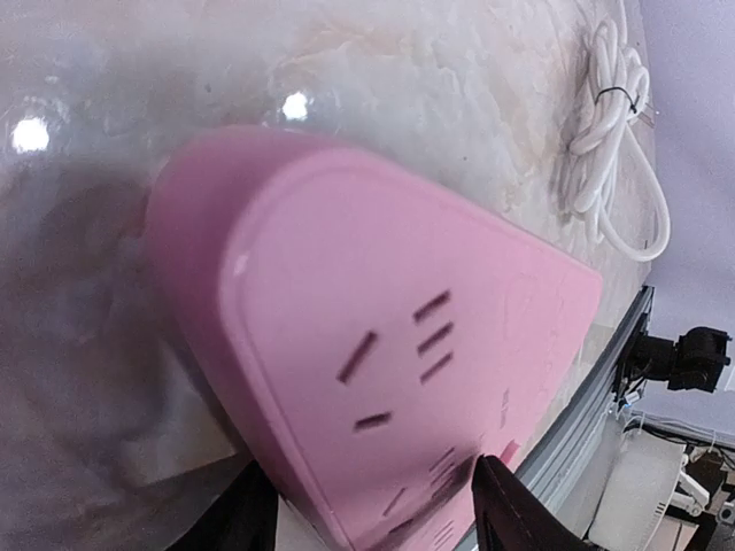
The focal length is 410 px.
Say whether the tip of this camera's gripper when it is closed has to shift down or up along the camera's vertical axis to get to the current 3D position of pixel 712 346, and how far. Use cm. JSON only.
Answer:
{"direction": "down", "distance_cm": 4.5}

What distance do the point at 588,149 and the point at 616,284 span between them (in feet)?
0.729

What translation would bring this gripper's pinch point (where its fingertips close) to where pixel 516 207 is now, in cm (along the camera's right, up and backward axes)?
(6.6, 8.2, -8.0)

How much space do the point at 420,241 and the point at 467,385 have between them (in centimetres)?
3.7

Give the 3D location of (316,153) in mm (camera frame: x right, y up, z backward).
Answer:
(-7, 15, -49)

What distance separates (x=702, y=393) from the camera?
594mm

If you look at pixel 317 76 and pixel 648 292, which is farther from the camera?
pixel 648 292

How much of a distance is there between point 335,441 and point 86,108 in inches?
2.94

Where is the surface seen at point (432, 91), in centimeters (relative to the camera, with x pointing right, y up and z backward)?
(2.1, 6.1, -12.4)

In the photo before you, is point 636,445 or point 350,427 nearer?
point 350,427

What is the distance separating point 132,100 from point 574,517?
27.36 inches

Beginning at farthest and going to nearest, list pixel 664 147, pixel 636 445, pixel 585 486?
pixel 636 445, pixel 664 147, pixel 585 486

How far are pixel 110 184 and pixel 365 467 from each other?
2.79 inches

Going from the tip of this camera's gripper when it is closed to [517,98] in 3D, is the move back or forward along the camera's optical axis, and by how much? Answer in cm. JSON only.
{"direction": "forward", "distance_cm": 7.1}

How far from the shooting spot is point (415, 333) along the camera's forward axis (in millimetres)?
66

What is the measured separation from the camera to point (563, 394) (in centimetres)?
28.0

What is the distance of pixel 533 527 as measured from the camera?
5.9 centimetres

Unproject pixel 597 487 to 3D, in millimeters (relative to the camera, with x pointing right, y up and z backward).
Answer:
(428, -395, -604)

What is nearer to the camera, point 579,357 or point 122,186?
point 122,186

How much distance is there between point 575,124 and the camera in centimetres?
22.4

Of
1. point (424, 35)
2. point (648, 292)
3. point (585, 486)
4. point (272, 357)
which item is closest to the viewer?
point (272, 357)

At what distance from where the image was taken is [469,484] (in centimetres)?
10.0

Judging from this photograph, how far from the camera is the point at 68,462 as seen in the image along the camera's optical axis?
2.47 inches

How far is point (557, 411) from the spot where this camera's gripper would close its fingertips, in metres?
0.241

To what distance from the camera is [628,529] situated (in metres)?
0.653

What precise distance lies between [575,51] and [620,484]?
0.860 m

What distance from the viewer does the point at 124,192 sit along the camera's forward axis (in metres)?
0.067
